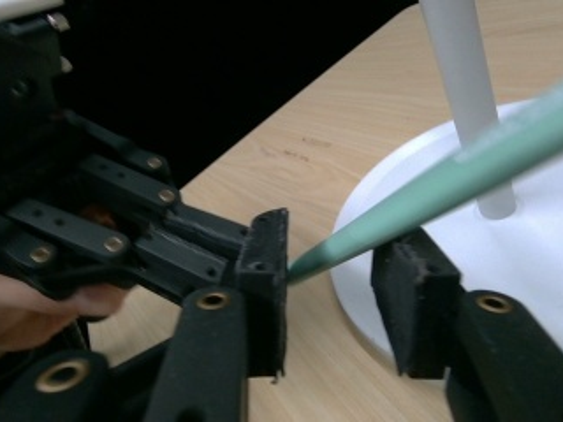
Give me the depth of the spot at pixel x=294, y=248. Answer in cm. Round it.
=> 29cm
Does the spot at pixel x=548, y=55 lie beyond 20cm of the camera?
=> Yes
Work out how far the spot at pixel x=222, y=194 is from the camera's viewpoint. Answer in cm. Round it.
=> 42cm
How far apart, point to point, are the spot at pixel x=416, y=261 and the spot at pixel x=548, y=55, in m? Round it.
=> 0.34m
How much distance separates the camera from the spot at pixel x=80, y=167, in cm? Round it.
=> 16cm
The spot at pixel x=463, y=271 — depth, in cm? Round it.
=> 20cm
